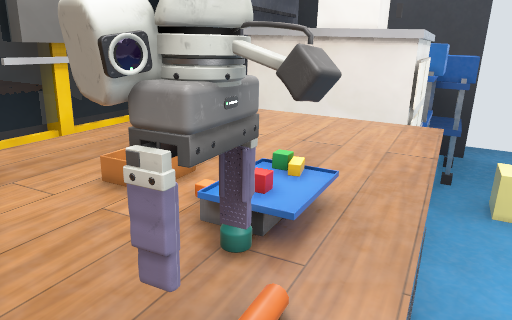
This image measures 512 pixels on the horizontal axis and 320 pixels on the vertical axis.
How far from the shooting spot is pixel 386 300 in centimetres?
51.6

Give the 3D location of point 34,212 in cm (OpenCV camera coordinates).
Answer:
(-41.8, 9.9, 74.1)

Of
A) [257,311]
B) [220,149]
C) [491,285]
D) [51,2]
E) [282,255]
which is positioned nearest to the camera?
[220,149]

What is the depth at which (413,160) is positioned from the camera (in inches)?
45.59

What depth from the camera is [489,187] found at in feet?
11.507

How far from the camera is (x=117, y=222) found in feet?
2.333

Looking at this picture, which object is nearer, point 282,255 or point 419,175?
point 282,255

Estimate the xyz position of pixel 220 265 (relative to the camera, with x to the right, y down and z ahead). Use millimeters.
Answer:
(-53, 157, 585)

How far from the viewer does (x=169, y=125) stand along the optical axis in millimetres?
235

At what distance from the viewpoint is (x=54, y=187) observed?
86.6cm

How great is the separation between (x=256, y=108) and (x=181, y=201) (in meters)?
0.546

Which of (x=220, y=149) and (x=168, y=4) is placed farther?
(x=220, y=149)

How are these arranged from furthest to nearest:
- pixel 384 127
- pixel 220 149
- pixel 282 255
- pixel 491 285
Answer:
1. pixel 491 285
2. pixel 384 127
3. pixel 282 255
4. pixel 220 149

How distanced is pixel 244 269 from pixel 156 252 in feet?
1.141

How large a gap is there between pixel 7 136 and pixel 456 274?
2.443m

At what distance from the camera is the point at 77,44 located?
9.52 inches

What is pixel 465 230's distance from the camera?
8.735 ft

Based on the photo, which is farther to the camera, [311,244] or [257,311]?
[311,244]

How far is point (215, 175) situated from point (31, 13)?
4.605ft

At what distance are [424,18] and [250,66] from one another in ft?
9.549

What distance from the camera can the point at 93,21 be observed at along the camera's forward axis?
0.216 metres

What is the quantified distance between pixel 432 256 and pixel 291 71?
2.418 meters

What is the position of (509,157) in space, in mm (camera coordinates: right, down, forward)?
(2913, -29, 4509)
